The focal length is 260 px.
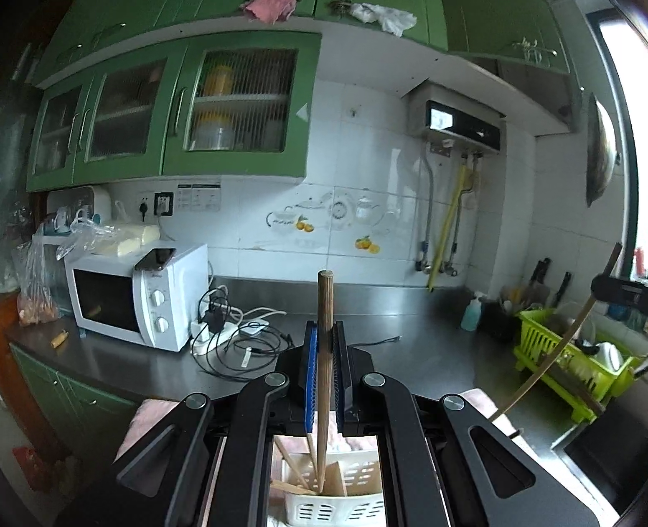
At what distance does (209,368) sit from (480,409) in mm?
675

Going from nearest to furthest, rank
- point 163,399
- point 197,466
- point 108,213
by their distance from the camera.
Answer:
point 197,466
point 163,399
point 108,213

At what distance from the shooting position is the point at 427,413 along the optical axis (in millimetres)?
70

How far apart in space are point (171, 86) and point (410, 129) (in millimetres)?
819

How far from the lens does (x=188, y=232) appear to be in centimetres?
86.4

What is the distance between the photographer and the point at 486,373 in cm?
62.1

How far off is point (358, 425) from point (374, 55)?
2.678ft

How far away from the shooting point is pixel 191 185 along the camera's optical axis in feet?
2.700

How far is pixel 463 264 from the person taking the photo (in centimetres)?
102.6

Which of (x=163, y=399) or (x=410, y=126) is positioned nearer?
(x=163, y=399)

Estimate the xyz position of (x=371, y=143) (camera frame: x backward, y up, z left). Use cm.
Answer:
(-87.1, 44.5, -17.4)

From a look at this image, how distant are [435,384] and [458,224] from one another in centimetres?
67.3

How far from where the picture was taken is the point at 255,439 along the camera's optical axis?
55mm

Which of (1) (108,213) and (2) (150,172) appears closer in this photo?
(2) (150,172)

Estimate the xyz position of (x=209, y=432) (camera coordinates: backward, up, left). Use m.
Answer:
(-0.063, -0.053, 0.036)

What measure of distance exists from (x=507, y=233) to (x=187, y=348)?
4.027ft

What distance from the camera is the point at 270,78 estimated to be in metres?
0.540

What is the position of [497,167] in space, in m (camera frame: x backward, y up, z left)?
(-0.839, 0.398, -0.720)

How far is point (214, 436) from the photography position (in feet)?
0.205

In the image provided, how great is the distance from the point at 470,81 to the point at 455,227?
594 millimetres

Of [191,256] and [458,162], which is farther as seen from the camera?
[458,162]

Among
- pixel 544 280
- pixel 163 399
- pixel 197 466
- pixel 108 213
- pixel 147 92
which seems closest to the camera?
pixel 197 466

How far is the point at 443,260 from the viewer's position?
1008mm
